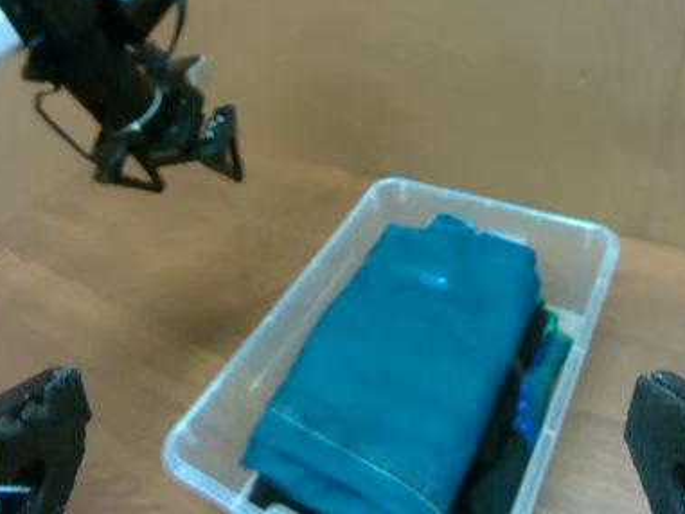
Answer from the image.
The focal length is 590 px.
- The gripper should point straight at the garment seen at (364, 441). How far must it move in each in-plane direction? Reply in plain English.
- The offset is 0.4 centimetres to the right and 30.3 centimetres down.
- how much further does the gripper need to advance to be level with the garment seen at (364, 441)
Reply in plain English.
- Something like 26.5 centimetres.
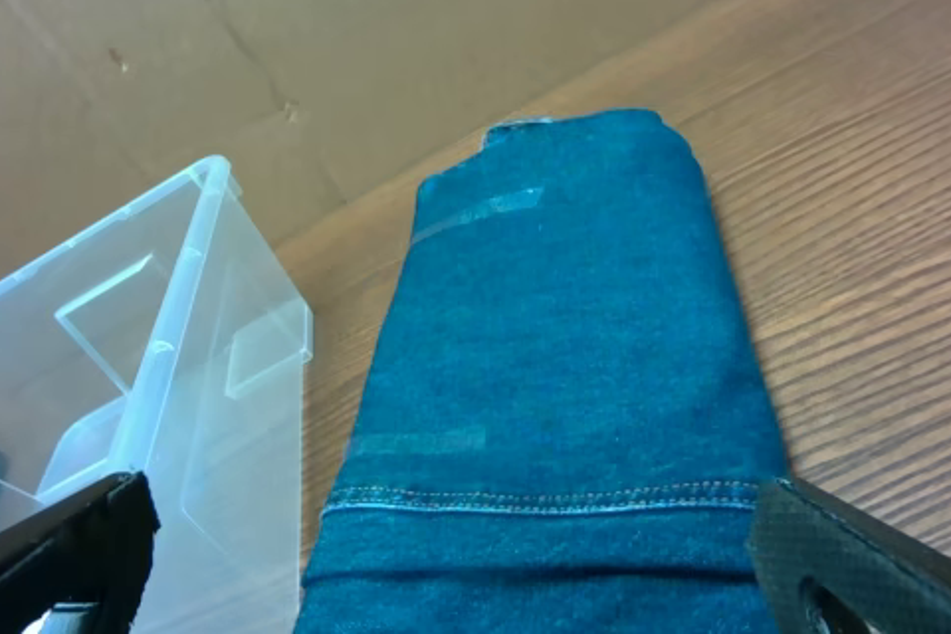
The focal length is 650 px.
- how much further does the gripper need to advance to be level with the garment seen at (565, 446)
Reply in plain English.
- Something like 12.5 centimetres.
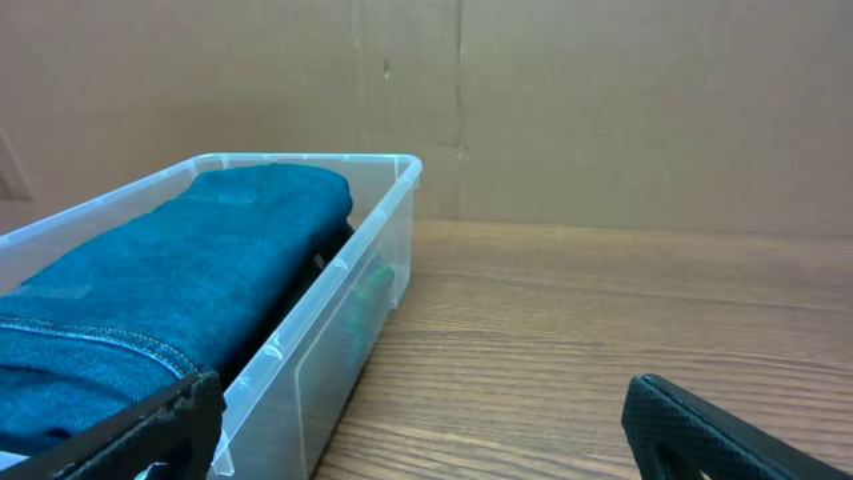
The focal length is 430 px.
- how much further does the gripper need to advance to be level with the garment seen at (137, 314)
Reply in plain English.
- Something like 12.6 centimetres.
